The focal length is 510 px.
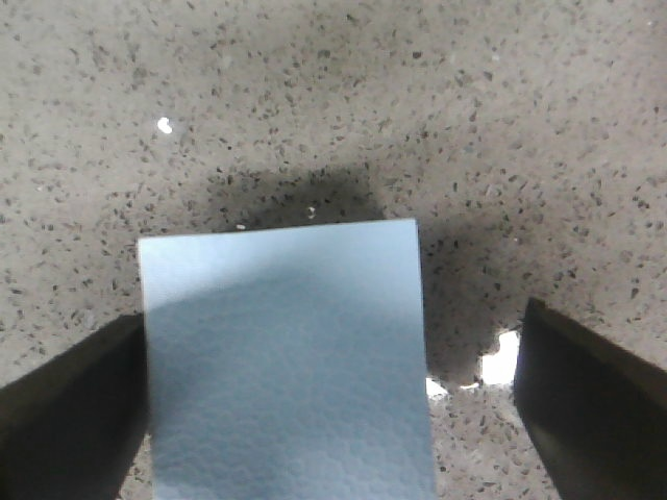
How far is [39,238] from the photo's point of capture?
0.172 meters

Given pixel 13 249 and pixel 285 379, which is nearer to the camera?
pixel 285 379

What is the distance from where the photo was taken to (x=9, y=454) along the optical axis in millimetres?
62

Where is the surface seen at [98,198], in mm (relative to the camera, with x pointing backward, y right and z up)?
(-172, -79, 10)

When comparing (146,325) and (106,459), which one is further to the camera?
(146,325)

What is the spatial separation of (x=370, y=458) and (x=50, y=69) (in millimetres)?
159

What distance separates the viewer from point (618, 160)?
0.167m

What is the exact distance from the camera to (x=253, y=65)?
0.563ft

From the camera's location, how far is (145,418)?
0.097m

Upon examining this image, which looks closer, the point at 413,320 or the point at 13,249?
the point at 413,320

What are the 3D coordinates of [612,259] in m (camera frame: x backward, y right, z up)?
(-0.166, 0.090, -0.011)

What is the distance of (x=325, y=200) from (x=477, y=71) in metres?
0.066

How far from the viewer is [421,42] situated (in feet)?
0.559

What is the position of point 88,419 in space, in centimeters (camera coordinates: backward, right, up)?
(-7.8, -3.7, -2.9)

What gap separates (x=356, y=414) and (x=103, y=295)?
10.5 centimetres

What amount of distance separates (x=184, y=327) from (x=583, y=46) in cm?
15.1

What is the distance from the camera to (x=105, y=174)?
0.564 ft

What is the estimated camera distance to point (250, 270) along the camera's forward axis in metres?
0.109

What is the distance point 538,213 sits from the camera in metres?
0.167

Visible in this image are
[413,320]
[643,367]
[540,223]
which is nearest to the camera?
[643,367]

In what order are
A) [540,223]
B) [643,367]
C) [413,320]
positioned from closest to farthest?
[643,367] → [413,320] → [540,223]

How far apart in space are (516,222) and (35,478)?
14.5cm

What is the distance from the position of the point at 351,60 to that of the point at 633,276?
11.5cm
